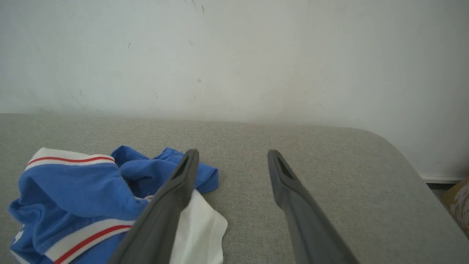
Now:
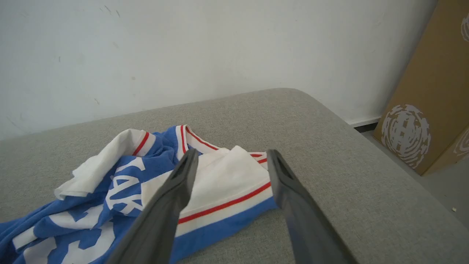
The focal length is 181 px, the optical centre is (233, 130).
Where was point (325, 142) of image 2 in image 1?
[431, 251]
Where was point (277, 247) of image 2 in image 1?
out of view
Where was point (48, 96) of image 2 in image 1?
[111, 80]
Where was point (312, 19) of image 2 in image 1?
[431, 58]
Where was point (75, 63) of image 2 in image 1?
[144, 54]
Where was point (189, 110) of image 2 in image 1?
[257, 142]
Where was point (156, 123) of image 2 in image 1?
[220, 151]
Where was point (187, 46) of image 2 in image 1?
[267, 59]
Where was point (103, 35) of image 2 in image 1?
[181, 30]
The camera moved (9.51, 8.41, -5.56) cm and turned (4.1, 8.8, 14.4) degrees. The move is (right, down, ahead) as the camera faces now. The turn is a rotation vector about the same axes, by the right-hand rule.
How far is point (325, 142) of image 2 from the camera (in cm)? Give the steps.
Same point in image 1: (431, 251)
Lens distortion: too large to triangulate
Depth by eye ~ 28.9 cm
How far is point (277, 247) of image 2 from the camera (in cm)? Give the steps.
Same point in image 1: out of view, so can't triangulate
Depth by eye ~ 17.3 cm
